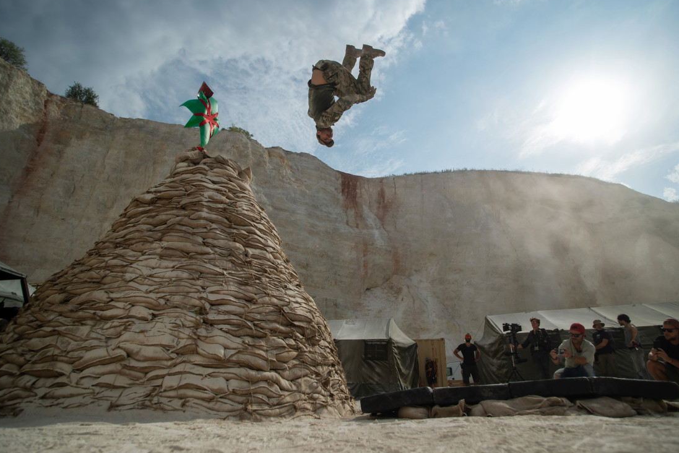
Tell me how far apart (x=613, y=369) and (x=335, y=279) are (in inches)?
430

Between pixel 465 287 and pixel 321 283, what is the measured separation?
6.64 metres

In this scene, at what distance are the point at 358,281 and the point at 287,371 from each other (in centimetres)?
1308

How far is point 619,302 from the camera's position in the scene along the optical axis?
54.3 ft

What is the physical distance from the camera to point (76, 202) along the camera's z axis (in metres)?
12.2

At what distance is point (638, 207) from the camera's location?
61.7ft

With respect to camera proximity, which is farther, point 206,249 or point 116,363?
point 206,249

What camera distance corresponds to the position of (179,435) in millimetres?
2033

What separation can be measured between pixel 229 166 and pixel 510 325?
620 cm

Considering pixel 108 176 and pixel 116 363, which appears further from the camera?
pixel 108 176

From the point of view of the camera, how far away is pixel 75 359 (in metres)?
2.68

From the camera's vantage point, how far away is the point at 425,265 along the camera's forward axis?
1735 centimetres

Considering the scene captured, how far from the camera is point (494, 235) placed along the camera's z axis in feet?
59.3

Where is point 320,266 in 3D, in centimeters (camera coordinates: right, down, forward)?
(-79, 166, 1540)

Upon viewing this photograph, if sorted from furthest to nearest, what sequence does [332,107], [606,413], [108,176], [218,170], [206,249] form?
1. [108,176]
2. [332,107]
3. [218,170]
4. [206,249]
5. [606,413]

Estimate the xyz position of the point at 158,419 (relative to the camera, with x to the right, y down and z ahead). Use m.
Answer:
(-1.22, 1.30, 2.47)

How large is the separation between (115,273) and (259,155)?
13.6 metres

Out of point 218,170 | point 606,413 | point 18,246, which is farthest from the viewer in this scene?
point 18,246

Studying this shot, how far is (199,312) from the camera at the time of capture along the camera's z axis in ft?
10.0

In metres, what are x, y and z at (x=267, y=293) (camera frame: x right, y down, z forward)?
(-0.69, 0.63, 3.48)

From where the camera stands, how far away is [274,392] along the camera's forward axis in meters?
3.00

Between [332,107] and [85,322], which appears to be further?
[332,107]

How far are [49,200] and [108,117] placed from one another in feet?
12.8
